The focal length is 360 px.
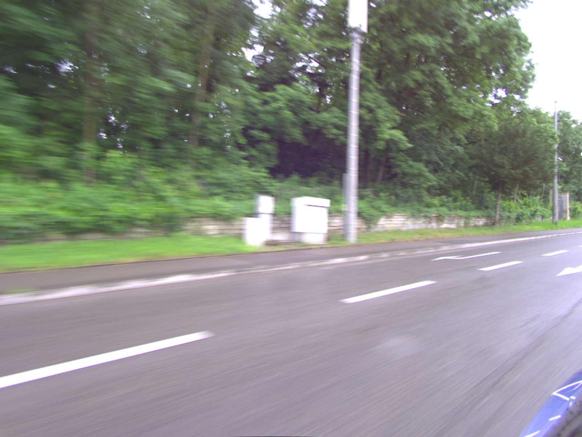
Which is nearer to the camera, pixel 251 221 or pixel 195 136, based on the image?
pixel 251 221

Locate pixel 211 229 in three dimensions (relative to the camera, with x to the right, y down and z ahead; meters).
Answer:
(-2.98, 0.40, 13.40)

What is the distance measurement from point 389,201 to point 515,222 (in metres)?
17.4

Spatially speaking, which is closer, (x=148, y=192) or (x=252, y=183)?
(x=148, y=192)

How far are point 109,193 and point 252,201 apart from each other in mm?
5535

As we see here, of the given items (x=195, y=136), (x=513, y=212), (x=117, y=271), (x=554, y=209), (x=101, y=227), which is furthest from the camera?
(x=554, y=209)

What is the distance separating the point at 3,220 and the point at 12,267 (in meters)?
1.92

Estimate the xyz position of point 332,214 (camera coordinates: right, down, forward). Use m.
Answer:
(1.98, -0.18, 17.41)

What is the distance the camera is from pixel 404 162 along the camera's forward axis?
71.8 ft

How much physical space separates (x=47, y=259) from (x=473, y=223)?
2752cm

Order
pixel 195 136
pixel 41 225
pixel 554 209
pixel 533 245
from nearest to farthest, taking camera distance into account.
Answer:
pixel 41 225
pixel 195 136
pixel 533 245
pixel 554 209

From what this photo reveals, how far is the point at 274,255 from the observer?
37.5 feet

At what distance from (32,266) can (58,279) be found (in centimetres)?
156

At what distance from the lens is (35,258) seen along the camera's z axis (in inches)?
332

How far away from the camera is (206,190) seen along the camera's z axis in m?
14.8

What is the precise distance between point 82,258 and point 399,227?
16879 mm

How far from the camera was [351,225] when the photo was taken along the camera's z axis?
16051 millimetres

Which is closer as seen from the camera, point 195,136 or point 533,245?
point 195,136

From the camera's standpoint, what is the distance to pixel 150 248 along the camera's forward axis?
1023cm

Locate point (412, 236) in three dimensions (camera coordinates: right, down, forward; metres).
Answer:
(6.18, 0.88, 18.77)

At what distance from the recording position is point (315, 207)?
50.8ft

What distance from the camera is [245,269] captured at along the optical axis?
8899mm

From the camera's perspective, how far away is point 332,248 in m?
13.8
